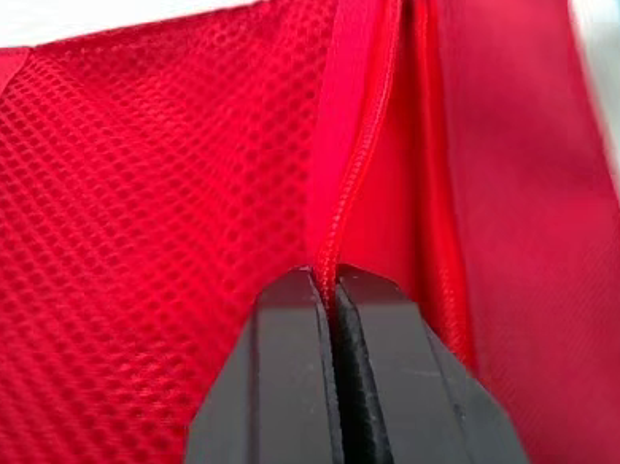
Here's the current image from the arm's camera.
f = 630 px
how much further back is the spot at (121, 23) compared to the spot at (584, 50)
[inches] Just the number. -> 1.6
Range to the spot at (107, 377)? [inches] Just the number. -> 4.3
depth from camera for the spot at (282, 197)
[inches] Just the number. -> 4.6
